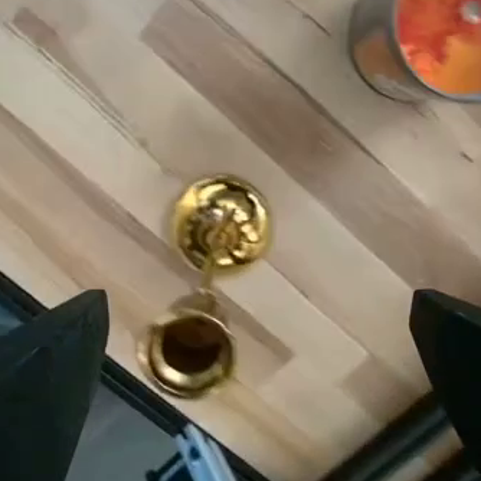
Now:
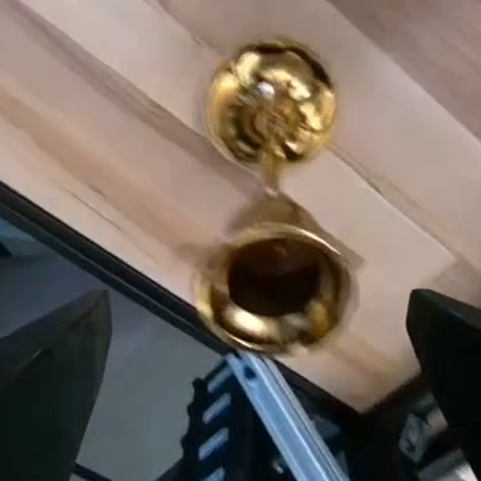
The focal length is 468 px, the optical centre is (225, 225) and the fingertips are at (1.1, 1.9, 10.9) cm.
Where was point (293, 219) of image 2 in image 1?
[208, 309]
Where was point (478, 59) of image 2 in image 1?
[377, 202]
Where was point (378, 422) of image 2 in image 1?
out of view
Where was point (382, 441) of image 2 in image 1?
out of view
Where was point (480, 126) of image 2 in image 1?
[380, 249]
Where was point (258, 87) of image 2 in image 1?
[211, 210]
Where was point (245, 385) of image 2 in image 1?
[189, 464]
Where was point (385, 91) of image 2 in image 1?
[308, 220]
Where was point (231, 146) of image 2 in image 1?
[187, 253]
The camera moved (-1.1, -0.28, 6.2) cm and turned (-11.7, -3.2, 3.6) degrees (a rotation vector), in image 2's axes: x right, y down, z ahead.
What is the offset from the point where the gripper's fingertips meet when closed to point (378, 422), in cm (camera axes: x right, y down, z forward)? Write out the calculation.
In image 1: out of view, so can't triangulate
Depth ≈ 32.0 cm
Right of the camera = (x - centre x) · depth / focal length = (378 - 225) · 32.0 / 468 = 10.5 cm
Down from the camera = (y - centre y) · depth / focal length = (422 - 225) · 32.0 / 468 = 13.5 cm
Offset = (right, down, depth) - fingertips = (10.5, 13.5, 32.0) - (1.1, 1.9, 10.9) = (9.4, 11.6, 21.1) cm
Would the fingertips close on that exact spot? no
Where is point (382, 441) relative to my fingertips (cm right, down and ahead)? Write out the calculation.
In image 1: out of view, so can't triangulate
Depth ≈ 31.1 cm
Right of the camera ≈ 10.5 cm
Down from the camera ≈ 14.5 cm
Offset = (right, down, depth) - fingertips = (10.5, 14.5, 31.1) - (1.1, 1.9, 10.9) = (9.4, 12.6, 20.2) cm
Would the fingertips close on that exact spot? no
